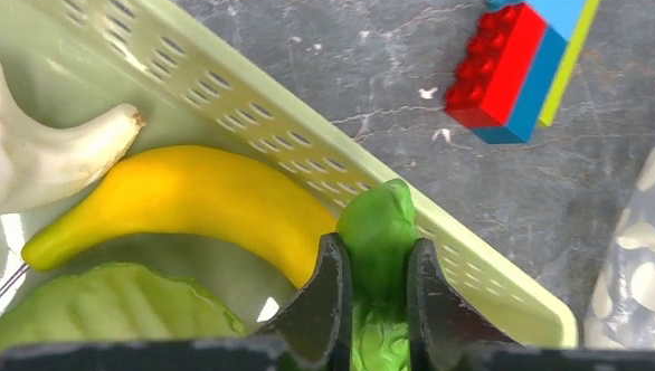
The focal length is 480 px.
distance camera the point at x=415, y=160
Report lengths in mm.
Roughly 255 mm from the viewpoint.
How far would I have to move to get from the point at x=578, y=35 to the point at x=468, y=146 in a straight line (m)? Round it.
Around 0.09 m, point to point.
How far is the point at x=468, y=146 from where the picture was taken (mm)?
I'd estimate 268 mm.
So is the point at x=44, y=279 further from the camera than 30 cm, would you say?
no
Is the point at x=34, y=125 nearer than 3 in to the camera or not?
no
